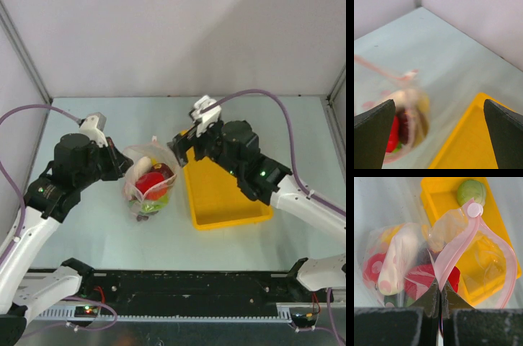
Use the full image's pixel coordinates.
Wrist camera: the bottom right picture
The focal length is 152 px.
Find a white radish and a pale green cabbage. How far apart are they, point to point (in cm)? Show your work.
White radish: at (398, 260), depth ≈ 26.4 cm
Pale green cabbage: at (471, 190), depth ≈ 45.1 cm
Difference across the image ≈ 26.5 cm
Depth difference = 45.1 − 26.4 = 18.7 cm
Distance = √(difference across the image² + depth difference²) = √(26.5² + 18.7²) = 32.4 cm
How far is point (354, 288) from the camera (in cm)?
34.3
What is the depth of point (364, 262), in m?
0.353
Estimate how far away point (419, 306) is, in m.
0.080
